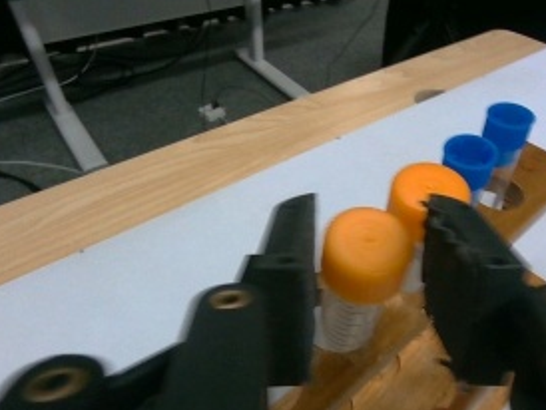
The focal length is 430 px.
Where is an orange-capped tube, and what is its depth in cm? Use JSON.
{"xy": [367, 249], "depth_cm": 8.5}
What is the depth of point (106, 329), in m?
0.22
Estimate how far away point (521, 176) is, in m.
0.18
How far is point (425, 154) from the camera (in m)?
0.34
